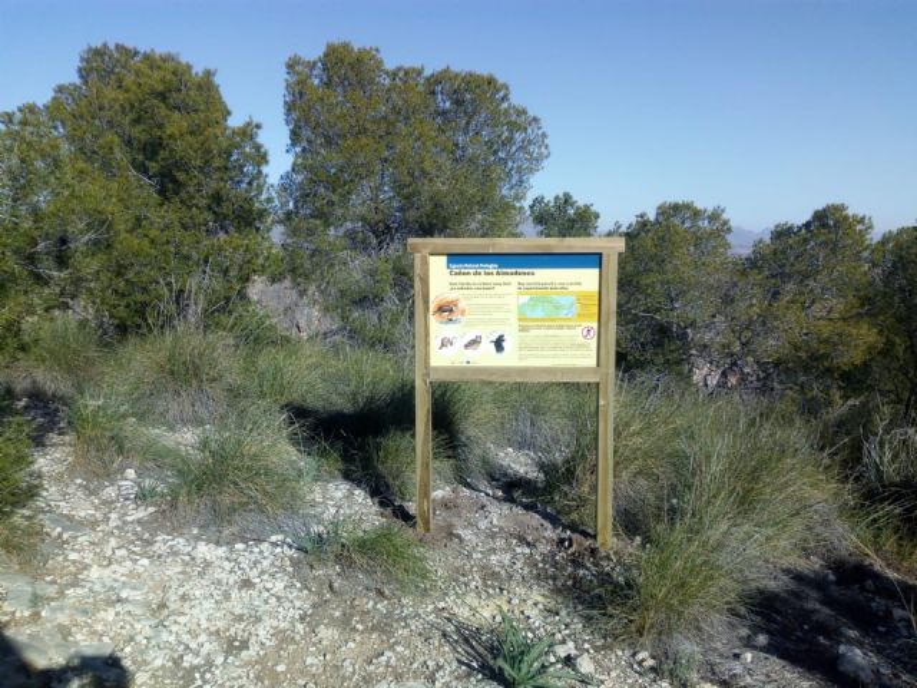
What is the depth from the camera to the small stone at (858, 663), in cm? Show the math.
Edges: (836, 654), (876, 677)
Actual size across the view ≈ 22.2 cm
Apparent size = √((876 - 836)² + (677 - 654)²) = 46 px
Focal length ≈ 760 px
Depth = focal length · actual size / apparent size = 760 · 22.2 / 46 = 366.8 cm
